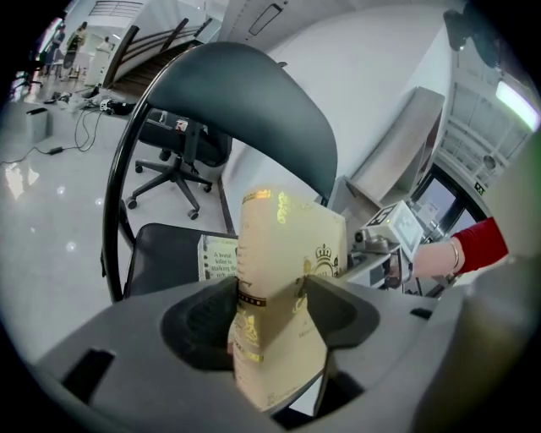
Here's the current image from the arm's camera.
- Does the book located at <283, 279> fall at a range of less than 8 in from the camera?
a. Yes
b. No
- a. Yes
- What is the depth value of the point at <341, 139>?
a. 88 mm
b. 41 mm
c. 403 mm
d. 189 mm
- c. 403 mm
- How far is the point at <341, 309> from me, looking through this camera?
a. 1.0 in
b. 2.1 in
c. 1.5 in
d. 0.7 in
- b. 2.1 in
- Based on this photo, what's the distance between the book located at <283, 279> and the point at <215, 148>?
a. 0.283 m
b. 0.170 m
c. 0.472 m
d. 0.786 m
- d. 0.786 m
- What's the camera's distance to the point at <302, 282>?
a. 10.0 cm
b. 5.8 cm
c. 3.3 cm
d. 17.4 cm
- a. 10.0 cm
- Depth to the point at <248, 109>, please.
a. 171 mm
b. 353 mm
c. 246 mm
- a. 171 mm
